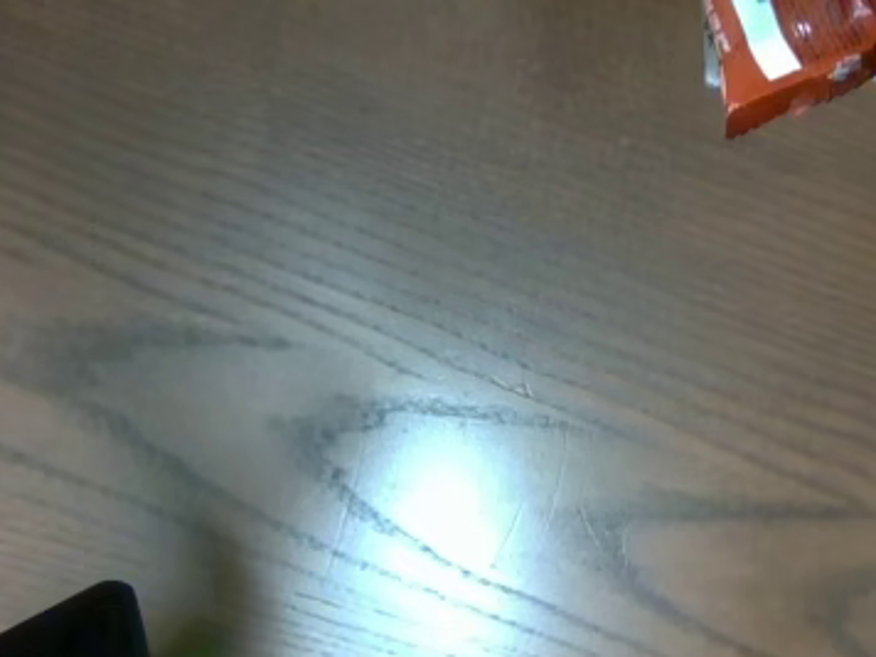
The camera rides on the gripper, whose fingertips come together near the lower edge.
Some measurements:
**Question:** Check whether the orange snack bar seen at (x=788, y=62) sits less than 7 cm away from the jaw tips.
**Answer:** No.

